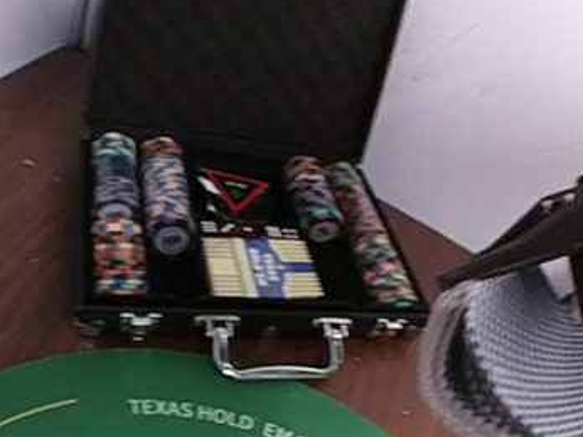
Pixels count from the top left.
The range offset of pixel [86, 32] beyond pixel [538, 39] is 137 millimeters.
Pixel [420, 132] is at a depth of 646 millimeters.
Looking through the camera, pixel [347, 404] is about 417 millimeters away.
